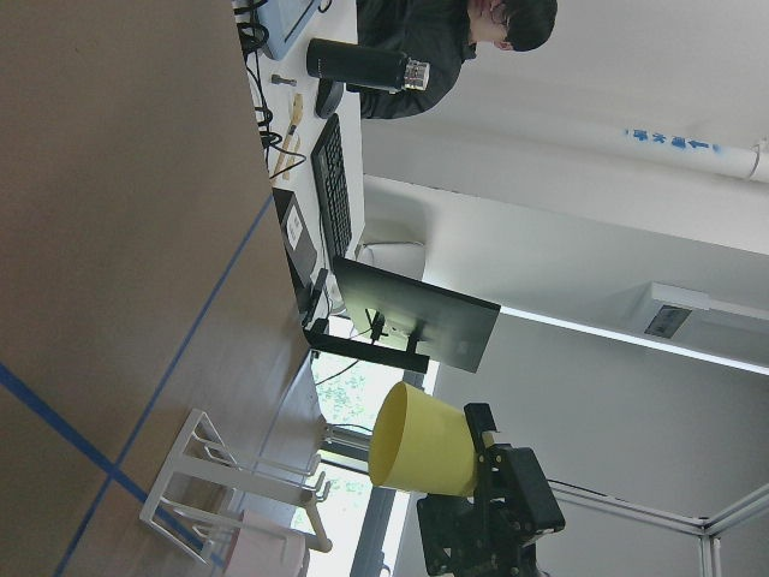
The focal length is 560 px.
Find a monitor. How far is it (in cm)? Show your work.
Pixel: (410, 315)
Endpoints: (341, 294), (488, 339)
Size in the image = sqrt((488 - 341)**2 + (339 - 294)**2) = 154 px
Real size ~ 31.5 cm
Distance = focal length * real size / size in the image = 560 * 31.5 / 154 = 114.5 cm
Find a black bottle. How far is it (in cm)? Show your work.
Pixel: (356, 65)
Endpoints: (307, 57), (428, 77)
Size in the image = sqrt((428 - 307)**2 + (77 - 57)**2) = 123 px
Real size ~ 22.9 cm
Distance = focal length * real size / size in the image = 560 * 22.9 / 123 = 104.3 cm
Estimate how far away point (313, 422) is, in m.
1.268
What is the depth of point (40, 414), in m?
0.426
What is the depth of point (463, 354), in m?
1.284
